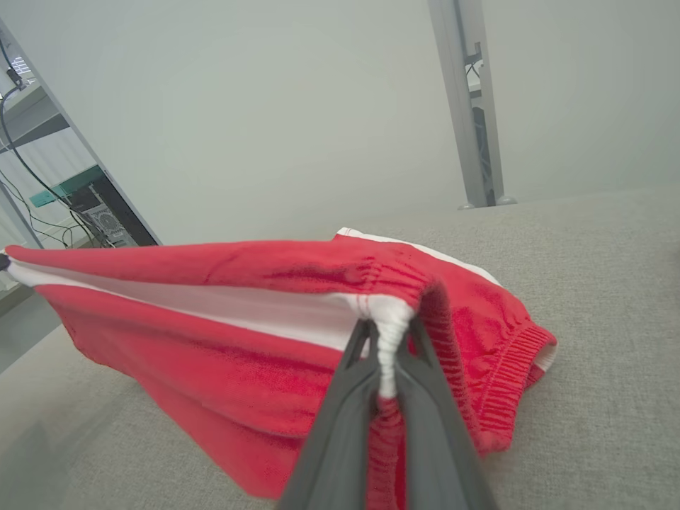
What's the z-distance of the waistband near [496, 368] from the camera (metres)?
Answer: 0.146 metres
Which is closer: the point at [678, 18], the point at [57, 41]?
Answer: the point at [678, 18]
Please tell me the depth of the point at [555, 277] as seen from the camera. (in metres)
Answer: 0.232 metres
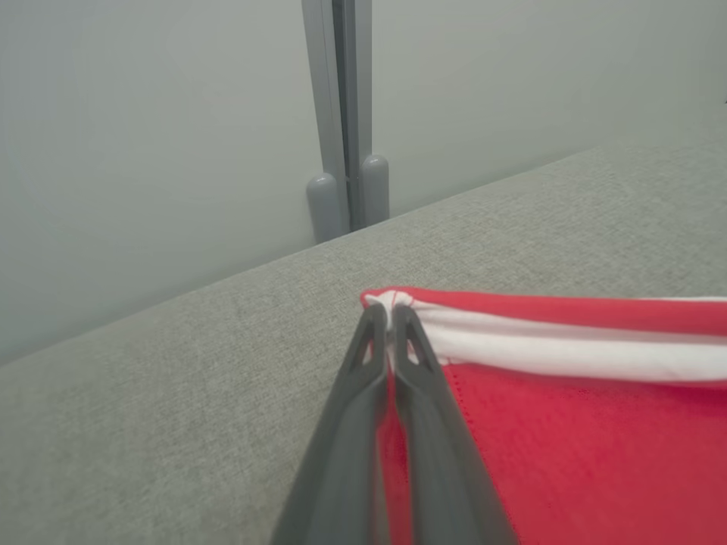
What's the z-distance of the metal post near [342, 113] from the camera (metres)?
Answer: 0.413 metres
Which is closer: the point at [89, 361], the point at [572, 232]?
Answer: the point at [89, 361]
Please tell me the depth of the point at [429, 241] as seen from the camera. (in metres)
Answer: 0.195 metres
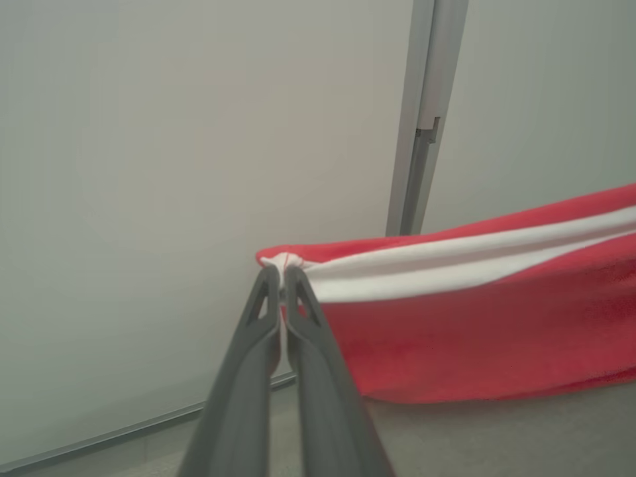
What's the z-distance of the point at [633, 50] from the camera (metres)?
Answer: 0.447 metres
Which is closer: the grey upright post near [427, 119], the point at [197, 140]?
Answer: the point at [197, 140]
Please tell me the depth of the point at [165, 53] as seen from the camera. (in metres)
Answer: 0.251 metres
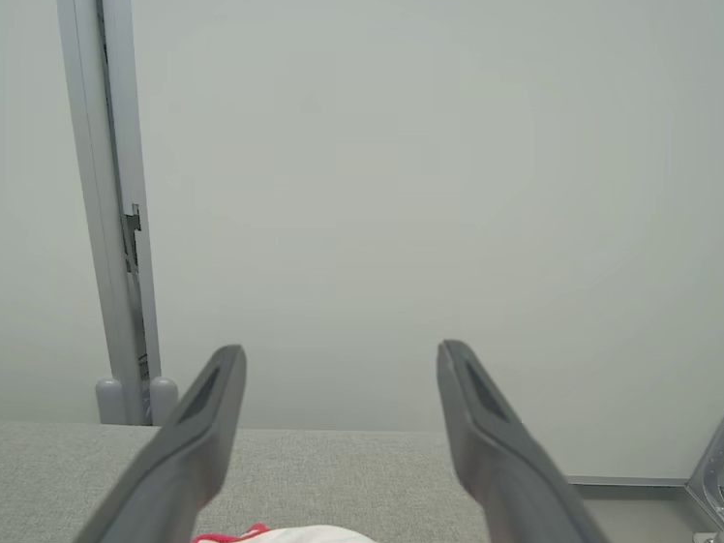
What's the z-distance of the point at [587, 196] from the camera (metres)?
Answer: 0.640 metres
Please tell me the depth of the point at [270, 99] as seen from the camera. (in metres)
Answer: 0.552 metres
